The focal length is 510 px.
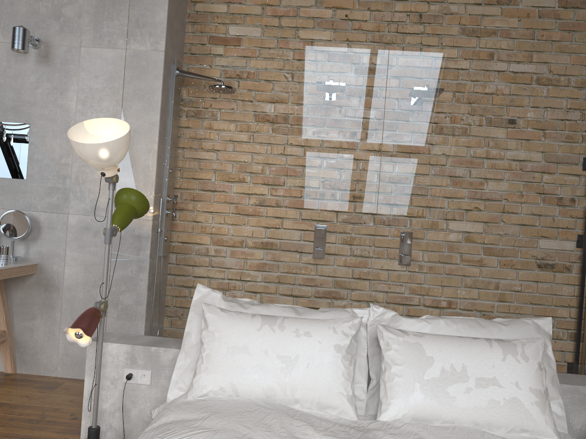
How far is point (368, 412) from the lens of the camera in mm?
2209

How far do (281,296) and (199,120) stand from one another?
1.04 meters

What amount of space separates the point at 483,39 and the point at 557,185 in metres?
0.85

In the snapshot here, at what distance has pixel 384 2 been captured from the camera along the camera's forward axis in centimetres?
266

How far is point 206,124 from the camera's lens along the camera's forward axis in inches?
107

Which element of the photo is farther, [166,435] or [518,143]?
[518,143]

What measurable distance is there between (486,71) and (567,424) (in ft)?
5.84

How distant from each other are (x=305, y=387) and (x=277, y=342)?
0.70 feet

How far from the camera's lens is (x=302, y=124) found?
2689 millimetres

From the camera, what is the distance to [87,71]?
11.2ft

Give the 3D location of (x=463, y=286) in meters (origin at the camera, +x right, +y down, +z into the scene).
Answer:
(0.89, 0.35, 2.64)

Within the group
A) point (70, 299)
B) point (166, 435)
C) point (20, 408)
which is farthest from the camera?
point (70, 299)

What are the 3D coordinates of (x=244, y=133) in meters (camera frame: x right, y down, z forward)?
(-0.26, -0.46, 2.71)

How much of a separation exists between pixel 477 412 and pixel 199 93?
203 centimetres

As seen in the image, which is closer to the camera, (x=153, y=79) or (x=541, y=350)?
(x=541, y=350)

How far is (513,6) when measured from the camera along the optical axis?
2.62 meters

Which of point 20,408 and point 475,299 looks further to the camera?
point 20,408

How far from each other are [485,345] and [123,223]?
1740 millimetres

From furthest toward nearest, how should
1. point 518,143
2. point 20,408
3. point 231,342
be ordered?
point 20,408
point 518,143
point 231,342

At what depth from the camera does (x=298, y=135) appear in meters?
2.69

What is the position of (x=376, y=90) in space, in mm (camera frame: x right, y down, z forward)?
(440, -678, 2665)

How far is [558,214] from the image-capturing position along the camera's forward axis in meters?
2.61

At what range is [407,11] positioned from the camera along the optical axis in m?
2.66
